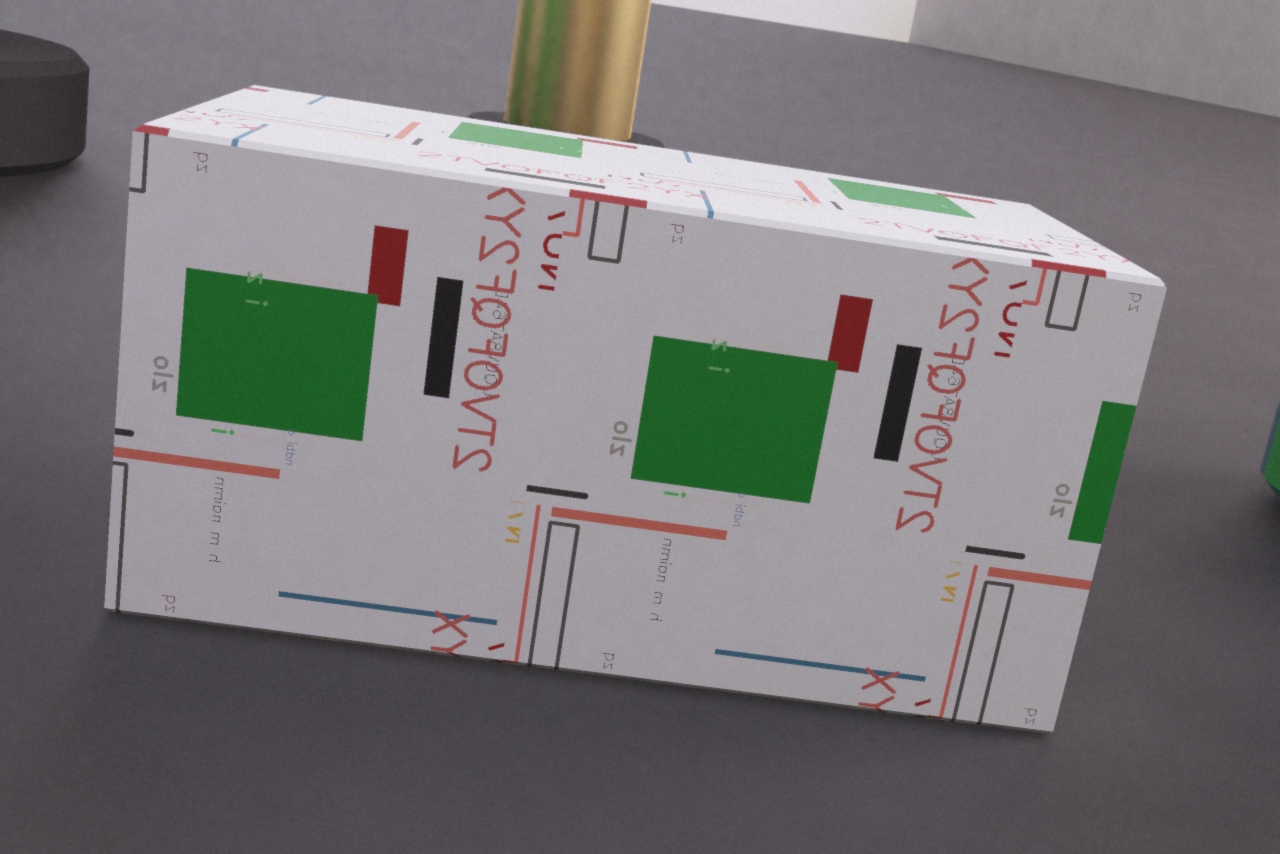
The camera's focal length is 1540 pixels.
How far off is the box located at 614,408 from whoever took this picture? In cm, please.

Approx. 19.4 centimeters.

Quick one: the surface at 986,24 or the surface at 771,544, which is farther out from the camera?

The surface at 986,24.

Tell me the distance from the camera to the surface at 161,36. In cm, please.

Approx. 101.4 centimeters.

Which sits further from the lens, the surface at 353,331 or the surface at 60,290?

The surface at 60,290.

